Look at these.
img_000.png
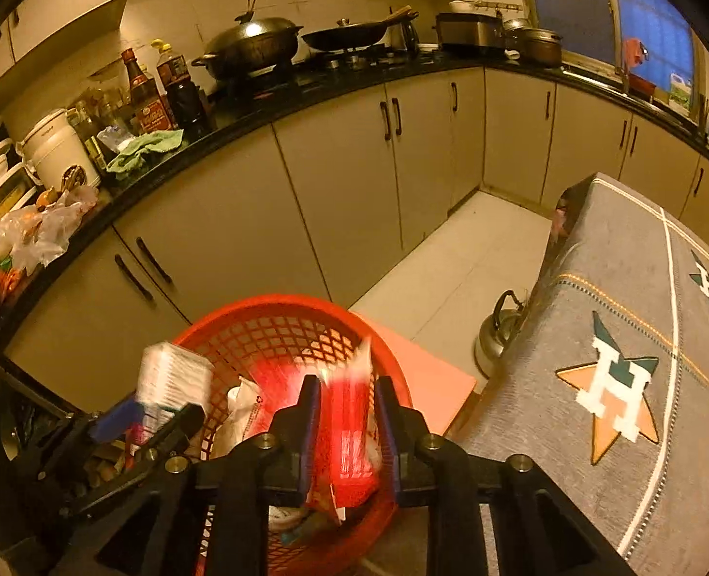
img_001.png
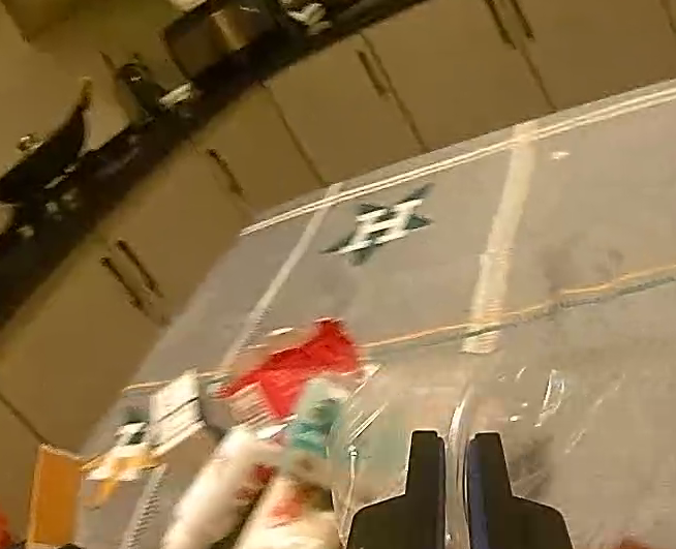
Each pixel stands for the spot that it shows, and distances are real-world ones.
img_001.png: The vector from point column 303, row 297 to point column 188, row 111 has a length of 123.6 cm.
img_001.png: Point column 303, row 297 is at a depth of 50.2 cm.
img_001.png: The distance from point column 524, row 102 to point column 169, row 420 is 136.6 cm.
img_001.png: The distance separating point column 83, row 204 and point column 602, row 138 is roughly 110.5 cm.
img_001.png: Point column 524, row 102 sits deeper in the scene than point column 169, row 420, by 112.5 cm.
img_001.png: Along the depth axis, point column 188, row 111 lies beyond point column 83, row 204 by 32.7 cm.
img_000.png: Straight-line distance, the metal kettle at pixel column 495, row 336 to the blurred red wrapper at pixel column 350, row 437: 84.5 cm.
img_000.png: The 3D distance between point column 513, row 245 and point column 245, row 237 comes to 114.3 cm.
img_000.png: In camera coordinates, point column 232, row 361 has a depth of 24.0 cm.
